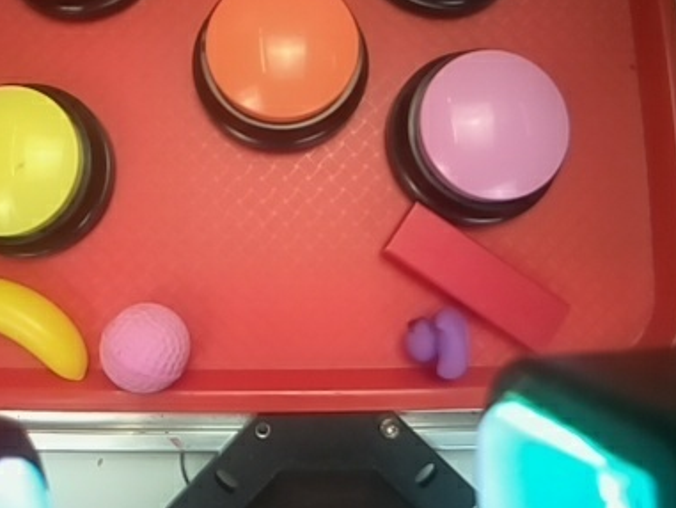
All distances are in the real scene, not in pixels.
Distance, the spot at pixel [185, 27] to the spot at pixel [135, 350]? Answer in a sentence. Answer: It comes to 16.7 cm.
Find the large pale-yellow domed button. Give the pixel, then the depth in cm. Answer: [7, 160], 24.4 cm
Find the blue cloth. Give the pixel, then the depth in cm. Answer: This photo doesn't show any blue cloth.
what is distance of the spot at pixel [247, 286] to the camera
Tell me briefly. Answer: Close to 28.8 cm.
